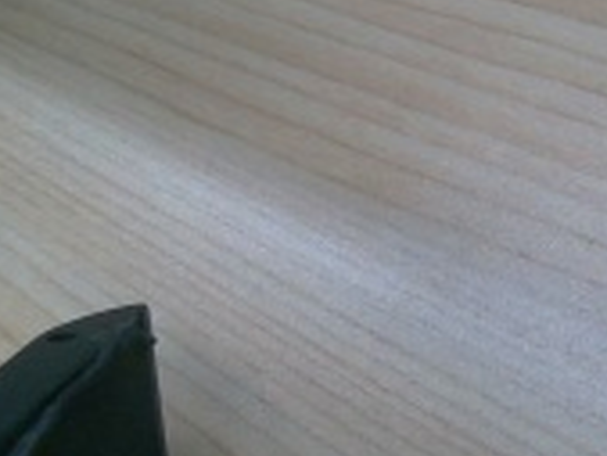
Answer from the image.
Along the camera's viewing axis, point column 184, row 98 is 5 in out.
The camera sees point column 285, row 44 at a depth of 6 in.
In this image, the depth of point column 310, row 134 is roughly 5 in.
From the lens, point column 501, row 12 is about 5 in away.
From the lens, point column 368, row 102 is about 5 in away.
